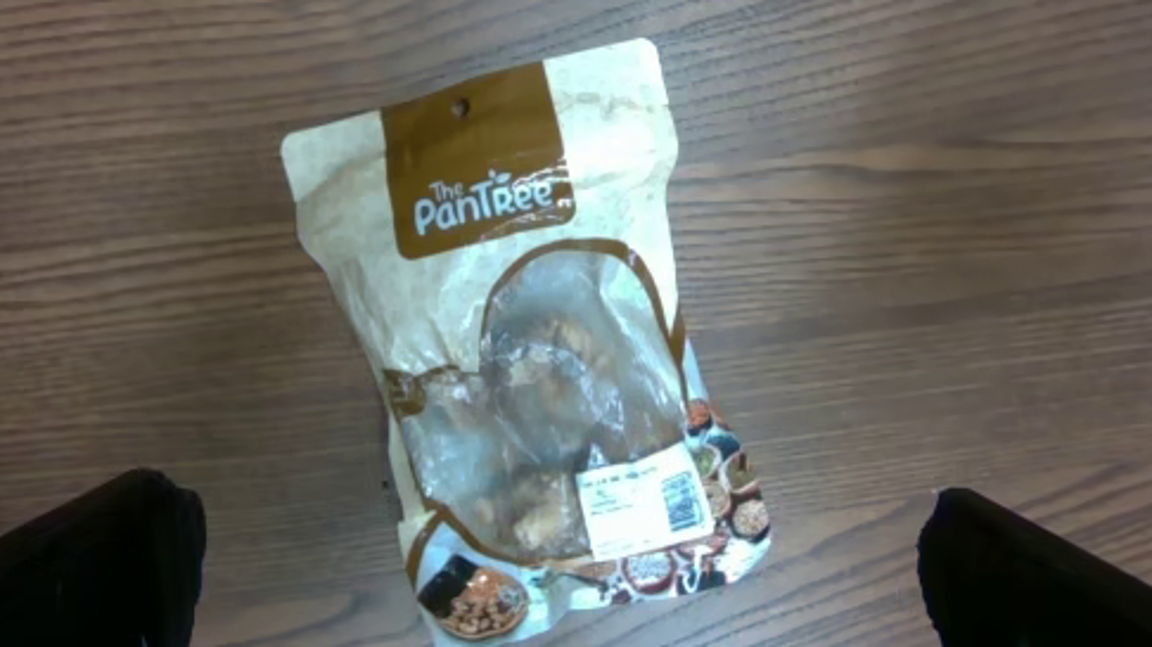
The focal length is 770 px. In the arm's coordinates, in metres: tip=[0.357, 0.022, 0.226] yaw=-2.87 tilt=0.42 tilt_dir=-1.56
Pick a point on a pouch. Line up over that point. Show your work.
Pouch: pixel (534, 363)
Where the gripper would land: (497, 306)
Gap right in the picture ≈ 0.014 m
Gap up in the picture ≈ -0.023 m
Picture right, in the arm's axes = (cos(yaw), sin(yaw)) = (cos(-2.87), sin(-2.87)) = (-0.963, -0.268)
Picture up, in the arm's axes = (-sin(yaw), cos(yaw)) = (0.268, -0.963)
Move = gap right · picture right + gap up · picture up = 0.014 · (-0.963, -0.268) + (-0.023) · (0.268, -0.963) = (-0.020, 0.018) m
Goal = tip + move = (0.357, 0.022) + (-0.020, 0.018) = (0.337, 0.040) m
Distance to move = √((-0.020)² + 0.018²) = 0.027 m
Lined up to begin with (within 0.02 m)? 0.027 ≥ 0.02, so no
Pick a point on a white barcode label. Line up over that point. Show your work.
White barcode label: pixel (648, 508)
Where the gripper would land: (497, 306)
Gap right in the picture ≈ 0.059 m
Gap up in the picture ≈ -0.080 m
Picture right, in the arm's axes = (cos(yaw), sin(yaw)) = (cos(-2.87), sin(-2.87)) = (-0.963, -0.268)
Picture up, in the arm's axes = (-sin(yaw), cos(yaw)) = (0.268, -0.963)
Move = gap right · picture right + gap up · picture up = 0.059 · (-0.963, -0.268) + (-0.080) · (0.268, -0.963) = (-0.078, 0.061) m
Goal = tip + move = (0.357, 0.022) + (-0.078, 0.061) = (0.279, 0.083) m
Distance to move = √((-0.078)² + 0.061²) = 0.099 m
Lined up to begin with (within 0.02 m)? 0.099 ≥ 0.02, so no
